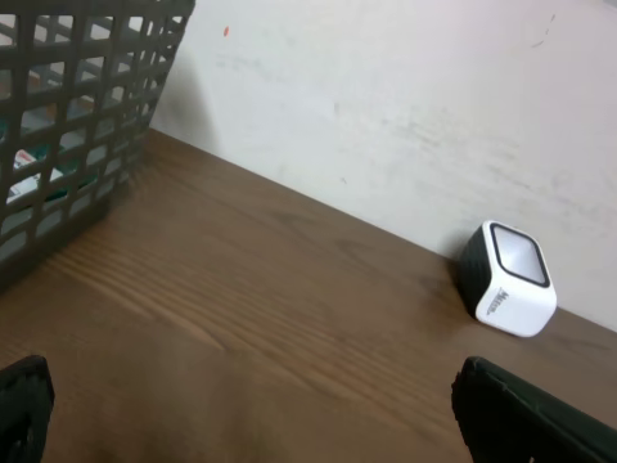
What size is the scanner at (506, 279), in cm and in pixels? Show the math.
Actual span ≈ 12.7 cm
Endpoints: (459, 256), (555, 304)
Apparent span = √((555 − 459)² + (304 − 256)²) = 107 px
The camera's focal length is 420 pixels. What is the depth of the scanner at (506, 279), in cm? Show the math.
Depth = focal length × actual span / apparent span = 420 × 12.7 / 107 = 49.9 cm
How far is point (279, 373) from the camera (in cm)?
32.6
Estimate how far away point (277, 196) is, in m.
0.59
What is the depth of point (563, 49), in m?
0.49
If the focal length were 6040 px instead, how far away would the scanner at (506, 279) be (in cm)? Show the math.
Depth = focal length × actual span / apparent span = 6040 × 12.7 / 107 = 716.9 cm
